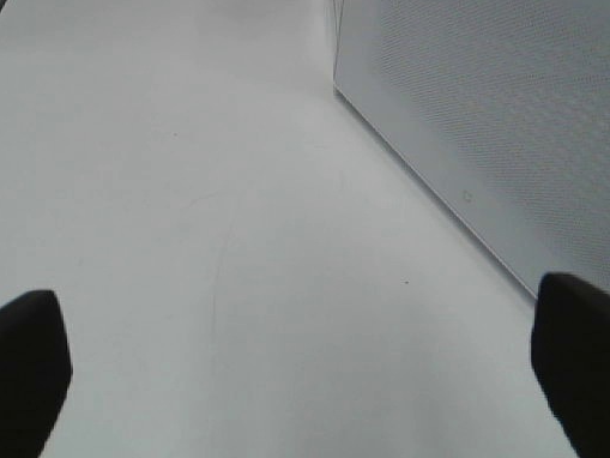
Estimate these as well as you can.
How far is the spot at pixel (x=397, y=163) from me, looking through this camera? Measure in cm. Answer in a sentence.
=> The range from the camera to the spot at pixel (x=397, y=163) is 49.6 cm.
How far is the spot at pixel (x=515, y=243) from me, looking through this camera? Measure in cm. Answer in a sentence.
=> The range from the camera to the spot at pixel (x=515, y=243) is 41.3 cm.
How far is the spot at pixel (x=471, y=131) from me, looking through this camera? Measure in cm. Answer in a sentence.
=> The range from the camera to the spot at pixel (x=471, y=131) is 40.1 cm.
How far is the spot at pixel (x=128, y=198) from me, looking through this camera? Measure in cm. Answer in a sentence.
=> The range from the camera to the spot at pixel (x=128, y=198) is 45.9 cm.
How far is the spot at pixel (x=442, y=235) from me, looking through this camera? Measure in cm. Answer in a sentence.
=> The range from the camera to the spot at pixel (x=442, y=235) is 45.3 cm.
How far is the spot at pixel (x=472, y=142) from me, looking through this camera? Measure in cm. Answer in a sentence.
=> The range from the camera to the spot at pixel (x=472, y=142) is 40.4 cm.
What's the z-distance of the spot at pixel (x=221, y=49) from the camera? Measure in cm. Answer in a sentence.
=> The camera is separated from the spot at pixel (x=221, y=49) by 58.1 cm.
